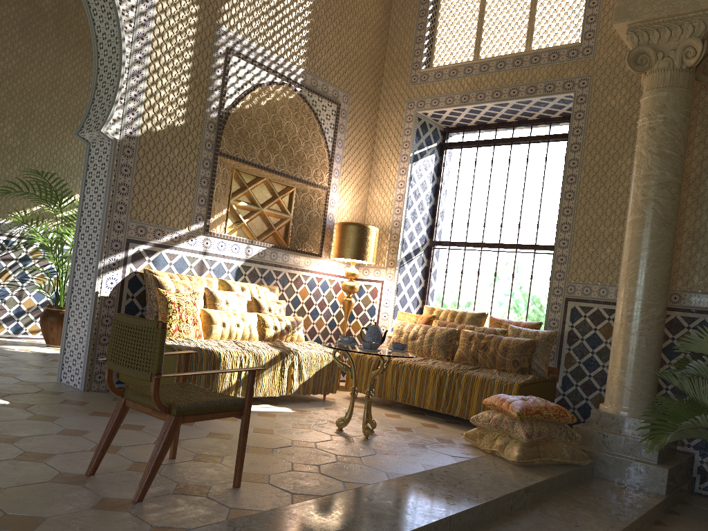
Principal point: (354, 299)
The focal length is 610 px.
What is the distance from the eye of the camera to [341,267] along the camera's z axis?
11.0 metres

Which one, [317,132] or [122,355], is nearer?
[122,355]

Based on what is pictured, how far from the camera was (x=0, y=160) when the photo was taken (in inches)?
439

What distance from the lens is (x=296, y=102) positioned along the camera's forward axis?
9.76m

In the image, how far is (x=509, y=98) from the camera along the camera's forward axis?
9.71 m

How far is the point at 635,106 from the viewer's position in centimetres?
850

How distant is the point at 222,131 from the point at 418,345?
4.28 m

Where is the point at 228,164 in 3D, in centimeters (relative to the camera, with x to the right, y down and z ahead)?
(-186, -201, 907)

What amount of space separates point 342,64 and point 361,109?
86 cm

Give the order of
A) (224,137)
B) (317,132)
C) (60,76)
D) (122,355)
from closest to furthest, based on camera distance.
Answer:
(122,355) → (224,137) → (317,132) → (60,76)

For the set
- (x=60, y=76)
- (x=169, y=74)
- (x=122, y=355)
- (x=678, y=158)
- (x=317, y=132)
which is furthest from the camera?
(x=60, y=76)

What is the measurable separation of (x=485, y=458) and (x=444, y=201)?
21.0 ft

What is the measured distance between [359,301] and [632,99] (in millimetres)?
5470

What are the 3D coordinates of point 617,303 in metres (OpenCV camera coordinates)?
(3.30, 0.04, 7.69)

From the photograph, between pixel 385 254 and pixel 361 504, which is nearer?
pixel 361 504

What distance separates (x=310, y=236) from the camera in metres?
10.4

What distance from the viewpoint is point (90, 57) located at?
12.2 m

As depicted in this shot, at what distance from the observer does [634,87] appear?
852 centimetres

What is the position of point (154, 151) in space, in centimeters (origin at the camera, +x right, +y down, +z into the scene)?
(-258, -192, 793)

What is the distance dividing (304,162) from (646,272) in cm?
542

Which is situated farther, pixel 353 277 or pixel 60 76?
pixel 60 76

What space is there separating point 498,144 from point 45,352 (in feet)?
28.2

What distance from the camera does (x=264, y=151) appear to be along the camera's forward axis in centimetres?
935
